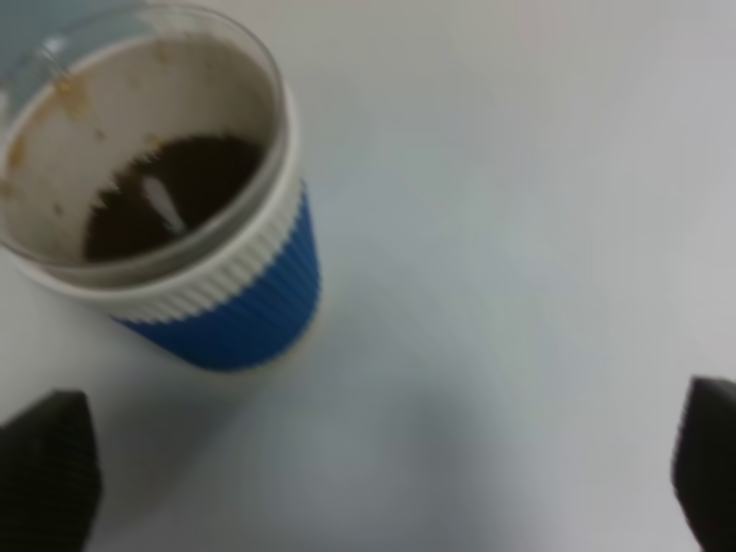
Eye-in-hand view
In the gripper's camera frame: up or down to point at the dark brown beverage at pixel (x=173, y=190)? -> Up in the wrist-cam view.
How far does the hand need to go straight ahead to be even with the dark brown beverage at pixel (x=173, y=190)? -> Around 10.2 centimeters to go.
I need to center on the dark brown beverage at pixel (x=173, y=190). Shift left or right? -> I'm going with left.
